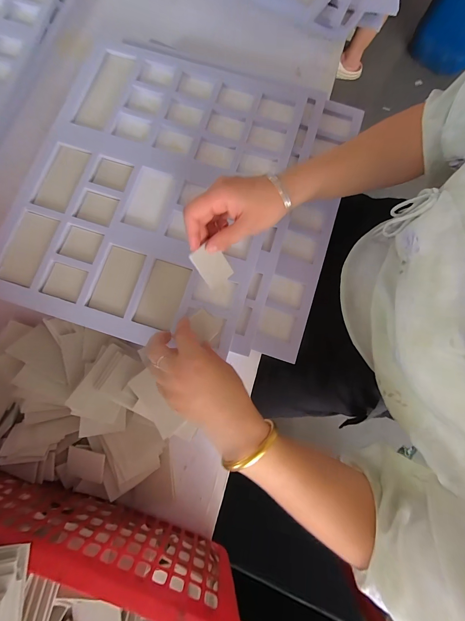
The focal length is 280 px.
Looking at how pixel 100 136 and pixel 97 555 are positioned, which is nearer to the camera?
pixel 97 555

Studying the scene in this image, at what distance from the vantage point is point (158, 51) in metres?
0.406

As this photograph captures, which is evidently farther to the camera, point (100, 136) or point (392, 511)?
point (100, 136)

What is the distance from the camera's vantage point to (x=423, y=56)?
1.164 metres

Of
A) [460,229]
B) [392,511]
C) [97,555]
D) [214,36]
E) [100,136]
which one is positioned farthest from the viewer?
[214,36]

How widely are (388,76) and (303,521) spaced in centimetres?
185.5

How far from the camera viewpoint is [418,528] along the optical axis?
0.252m

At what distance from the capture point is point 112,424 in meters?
0.378

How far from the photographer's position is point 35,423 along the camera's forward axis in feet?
1.252

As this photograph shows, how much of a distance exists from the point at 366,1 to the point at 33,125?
2.067ft

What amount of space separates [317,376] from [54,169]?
0.513 metres

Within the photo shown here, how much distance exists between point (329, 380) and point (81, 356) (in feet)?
1.247

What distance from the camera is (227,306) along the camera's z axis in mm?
373

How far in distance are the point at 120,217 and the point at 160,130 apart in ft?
0.487

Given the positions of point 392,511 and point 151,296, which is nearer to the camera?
point 392,511

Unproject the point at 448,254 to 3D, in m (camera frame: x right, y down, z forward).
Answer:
(0.180, -0.049, 0.216)

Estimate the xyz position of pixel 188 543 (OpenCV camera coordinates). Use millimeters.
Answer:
(-53, 282, 376)

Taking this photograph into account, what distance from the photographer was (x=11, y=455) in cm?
37.3

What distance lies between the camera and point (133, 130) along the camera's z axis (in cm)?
39.7

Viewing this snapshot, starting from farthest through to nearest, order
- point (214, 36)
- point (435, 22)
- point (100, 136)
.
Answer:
point (435, 22)
point (214, 36)
point (100, 136)

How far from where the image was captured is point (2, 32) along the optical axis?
45.5cm

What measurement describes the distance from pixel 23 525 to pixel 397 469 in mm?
421

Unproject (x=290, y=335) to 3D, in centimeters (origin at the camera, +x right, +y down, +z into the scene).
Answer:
(8.5, 3.0, 39.6)
